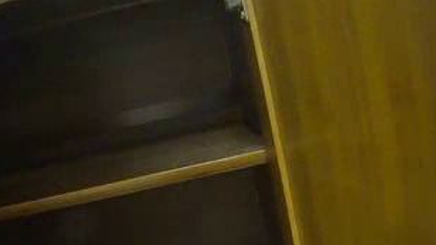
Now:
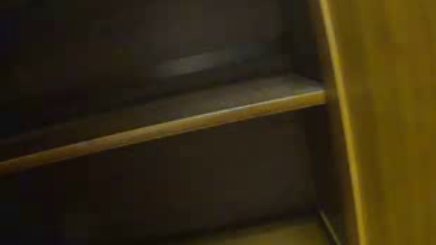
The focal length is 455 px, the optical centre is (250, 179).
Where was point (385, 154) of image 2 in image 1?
[323, 209]
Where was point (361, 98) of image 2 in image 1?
[297, 155]
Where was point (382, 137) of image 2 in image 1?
[320, 192]
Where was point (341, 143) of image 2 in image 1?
[281, 198]
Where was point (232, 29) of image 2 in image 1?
[185, 77]
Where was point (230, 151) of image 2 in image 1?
[185, 199]
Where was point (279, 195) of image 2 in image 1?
[236, 242]
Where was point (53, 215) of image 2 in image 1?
out of view
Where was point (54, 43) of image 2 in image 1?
[12, 90]
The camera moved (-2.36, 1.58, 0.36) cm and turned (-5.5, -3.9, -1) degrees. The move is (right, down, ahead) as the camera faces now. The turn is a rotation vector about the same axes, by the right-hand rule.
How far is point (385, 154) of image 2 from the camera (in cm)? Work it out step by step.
In image 1: (323, 209)
Lens distortion: too large to triangulate
Depth by eye ≈ 33.4 cm
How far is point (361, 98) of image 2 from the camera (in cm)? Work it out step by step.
In image 1: (297, 155)
Lens distortion: too large to triangulate
Depth by eye ≈ 35.0 cm
